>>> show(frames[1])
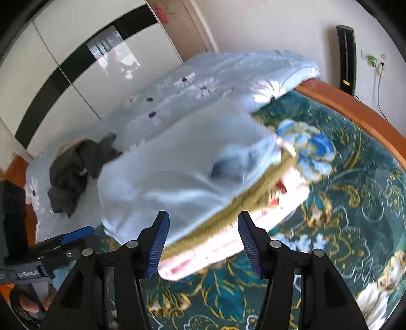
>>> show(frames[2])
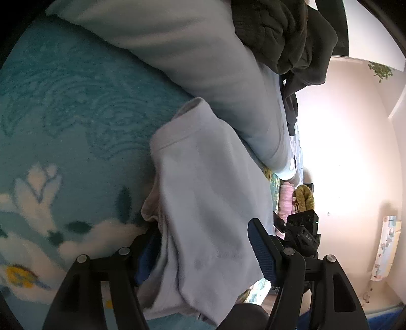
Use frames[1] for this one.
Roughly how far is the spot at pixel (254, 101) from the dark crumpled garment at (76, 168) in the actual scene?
~0.671 metres
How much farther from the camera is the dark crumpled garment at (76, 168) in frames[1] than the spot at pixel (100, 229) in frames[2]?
0.391 metres
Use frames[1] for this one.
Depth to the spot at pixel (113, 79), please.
~1.064 metres
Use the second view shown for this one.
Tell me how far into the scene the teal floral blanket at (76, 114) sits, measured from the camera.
~0.062 metres
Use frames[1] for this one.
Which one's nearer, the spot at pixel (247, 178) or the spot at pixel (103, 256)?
the spot at pixel (103, 256)
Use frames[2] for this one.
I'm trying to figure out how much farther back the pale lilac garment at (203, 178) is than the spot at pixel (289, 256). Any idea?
~0.041 metres
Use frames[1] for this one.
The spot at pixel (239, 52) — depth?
~0.648 metres
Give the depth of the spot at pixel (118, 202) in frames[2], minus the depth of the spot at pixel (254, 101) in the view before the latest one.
-0.271 metres
